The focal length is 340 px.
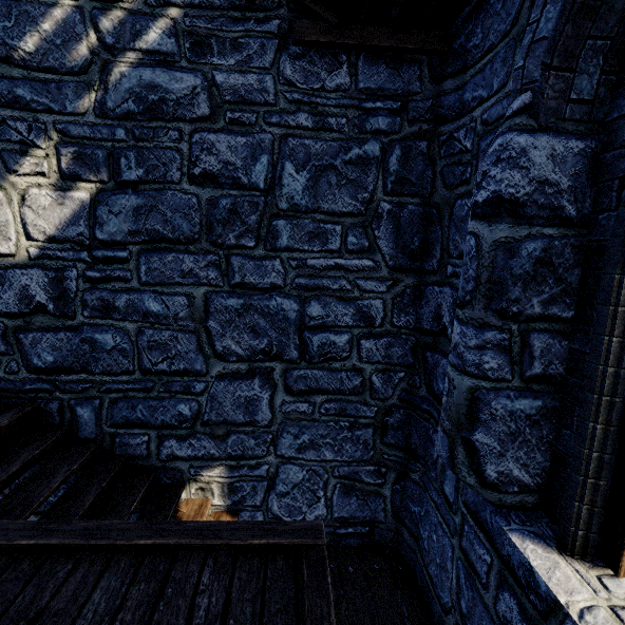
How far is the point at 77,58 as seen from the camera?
3.34 metres

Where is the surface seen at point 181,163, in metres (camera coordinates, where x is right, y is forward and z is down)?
(-1.42, 3.57, -1.61)

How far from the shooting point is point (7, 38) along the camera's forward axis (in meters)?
3.27

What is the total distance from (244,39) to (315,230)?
2.06m

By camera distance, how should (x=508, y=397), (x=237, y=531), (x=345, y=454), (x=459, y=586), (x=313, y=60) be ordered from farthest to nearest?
(x=345, y=454) → (x=313, y=60) → (x=459, y=586) → (x=508, y=397) → (x=237, y=531)

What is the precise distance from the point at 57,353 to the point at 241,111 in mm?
3405

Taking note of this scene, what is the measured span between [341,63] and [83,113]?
9.00 feet

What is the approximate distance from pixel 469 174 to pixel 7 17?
4.77m

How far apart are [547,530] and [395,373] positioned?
193 cm

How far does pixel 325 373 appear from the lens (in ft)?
13.4

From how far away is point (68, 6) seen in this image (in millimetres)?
3258

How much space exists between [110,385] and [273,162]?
10.5ft

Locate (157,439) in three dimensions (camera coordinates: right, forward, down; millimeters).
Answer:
(-1880, 4087, 1540)

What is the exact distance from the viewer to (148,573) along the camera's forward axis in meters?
1.98

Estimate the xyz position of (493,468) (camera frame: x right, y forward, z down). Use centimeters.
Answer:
(136, 260, 117)

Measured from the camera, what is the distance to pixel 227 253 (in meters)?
3.77

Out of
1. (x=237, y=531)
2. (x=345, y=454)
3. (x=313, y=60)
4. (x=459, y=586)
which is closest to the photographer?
(x=237, y=531)

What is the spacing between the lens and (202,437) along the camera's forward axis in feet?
13.5

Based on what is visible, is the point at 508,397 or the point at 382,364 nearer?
the point at 508,397

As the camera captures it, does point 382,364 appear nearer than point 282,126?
No

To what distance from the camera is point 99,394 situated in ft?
12.9

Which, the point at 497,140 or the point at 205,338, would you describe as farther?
the point at 205,338

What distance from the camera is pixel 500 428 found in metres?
2.54
